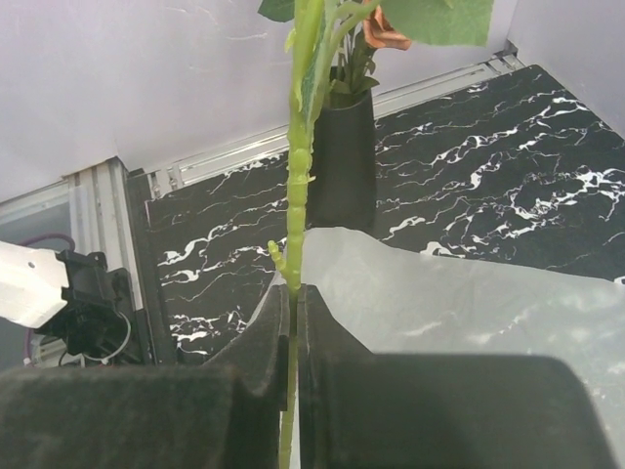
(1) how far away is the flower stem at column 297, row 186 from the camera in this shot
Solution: The depth at the flower stem at column 297, row 186 is 12.0cm.
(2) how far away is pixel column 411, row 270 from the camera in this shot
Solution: The depth at pixel column 411, row 270 is 54.8cm.
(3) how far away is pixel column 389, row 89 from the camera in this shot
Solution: The depth at pixel column 389, row 89 is 80.4cm.
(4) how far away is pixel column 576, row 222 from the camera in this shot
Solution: The depth at pixel column 576, row 222 is 56.8cm.
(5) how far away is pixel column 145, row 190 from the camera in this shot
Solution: The depth at pixel column 145, row 190 is 68.8cm.
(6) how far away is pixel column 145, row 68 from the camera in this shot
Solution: The depth at pixel column 145, row 68 is 60.6cm.
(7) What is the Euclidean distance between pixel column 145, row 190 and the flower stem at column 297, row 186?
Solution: Pixel column 145, row 190 and the flower stem at column 297, row 186 are 63.1cm apart.
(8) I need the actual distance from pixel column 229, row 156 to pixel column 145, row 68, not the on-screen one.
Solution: Taking depth into account, pixel column 229, row 156 and pixel column 145, row 68 are 18.2cm apart.
